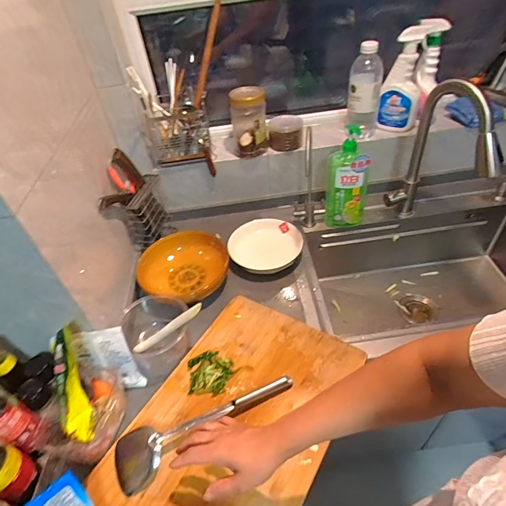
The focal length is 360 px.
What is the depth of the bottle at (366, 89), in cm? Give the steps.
Edges: (375, 40), (360, 139)
Real span ≈ 27.4 cm
Span in the image = √((375 − 360)² + (139 − 40)²) = 100 px
Depth = focal length × real span / span in the image = 360 × 27.4 / 100 = 98.6 cm
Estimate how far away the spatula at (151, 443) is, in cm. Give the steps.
Edges: (121, 490), (286, 376)
Real span ≈ 35.5 cm
Span in the image = √((286 − 121)² + (490 − 376)²) = 201 px
Depth = focal length × real span / span in the image = 360 × 35.5 / 201 = 63.6 cm
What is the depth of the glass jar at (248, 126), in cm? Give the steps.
Edges: (246, 86), (251, 157)
Real span ≈ 19.9 cm
Span in the image = √((251 − 246)² + (157 − 86)²) = 71 px
Depth = focal length × real span / span in the image = 360 × 19.9 / 71 = 100.9 cm
